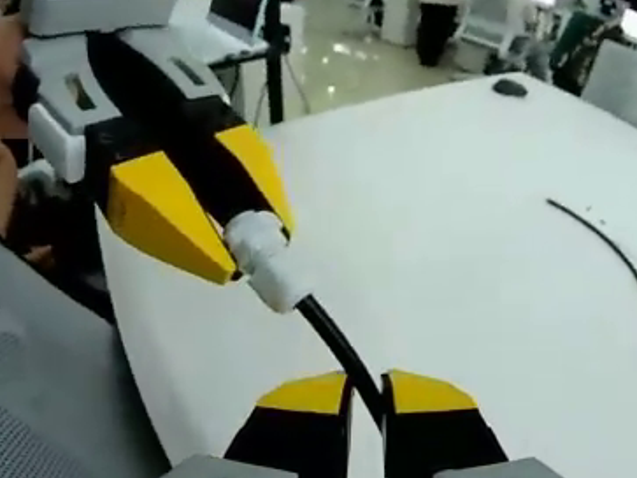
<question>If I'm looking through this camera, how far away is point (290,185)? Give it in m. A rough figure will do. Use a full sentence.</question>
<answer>Point (290,185) is at a depth of 0.51 m.</answer>
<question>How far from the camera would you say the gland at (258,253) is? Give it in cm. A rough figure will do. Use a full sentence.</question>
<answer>The depth of the gland at (258,253) is 11 cm.</answer>
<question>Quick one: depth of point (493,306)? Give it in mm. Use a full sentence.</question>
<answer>The estimated depth of point (493,306) from the camera is 350 mm.</answer>
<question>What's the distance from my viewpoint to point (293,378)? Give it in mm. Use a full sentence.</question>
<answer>Along the camera's viewing axis, point (293,378) is 301 mm out.</answer>
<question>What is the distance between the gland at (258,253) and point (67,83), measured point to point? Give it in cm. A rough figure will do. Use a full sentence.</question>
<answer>The Euclidean distance from the gland at (258,253) to point (67,83) measures 9 cm.</answer>
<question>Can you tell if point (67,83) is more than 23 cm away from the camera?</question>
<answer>no</answer>
